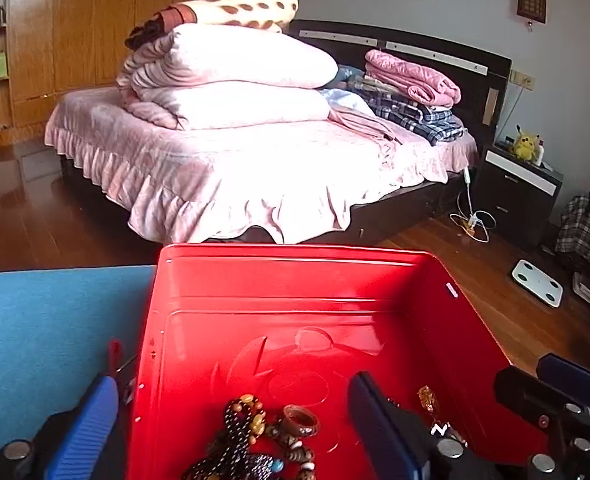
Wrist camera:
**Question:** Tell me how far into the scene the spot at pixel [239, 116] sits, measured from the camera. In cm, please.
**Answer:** 101.7cm from the camera.

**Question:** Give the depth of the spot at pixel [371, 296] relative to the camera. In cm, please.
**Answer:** Roughly 31.1cm from the viewpoint.

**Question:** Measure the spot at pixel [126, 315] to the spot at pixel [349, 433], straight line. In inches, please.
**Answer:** Close to 7.7in.

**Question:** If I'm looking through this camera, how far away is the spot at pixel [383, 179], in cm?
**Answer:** Approximately 128.9cm.

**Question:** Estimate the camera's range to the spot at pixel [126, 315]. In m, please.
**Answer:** Looks like 0.266m.

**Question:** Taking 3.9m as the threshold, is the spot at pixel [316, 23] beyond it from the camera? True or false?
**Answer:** false

